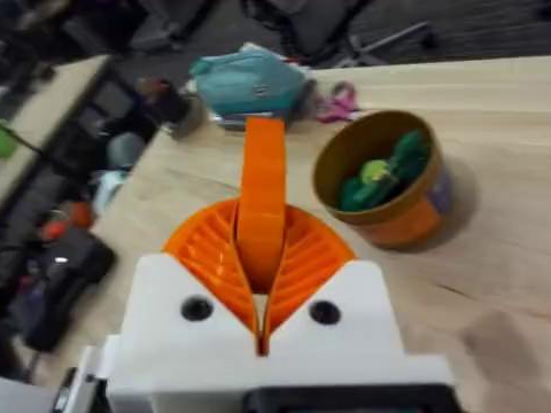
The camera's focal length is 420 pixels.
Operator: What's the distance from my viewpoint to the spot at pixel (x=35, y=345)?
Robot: Approx. 76.2 cm.
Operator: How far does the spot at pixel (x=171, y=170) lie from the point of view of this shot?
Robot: Approx. 94.2 cm.
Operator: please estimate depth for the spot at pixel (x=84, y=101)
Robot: Approx. 199.8 cm.
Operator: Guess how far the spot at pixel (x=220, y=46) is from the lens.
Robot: Approx. 340.5 cm.
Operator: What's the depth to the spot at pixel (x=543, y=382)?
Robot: Approx. 36.4 cm.
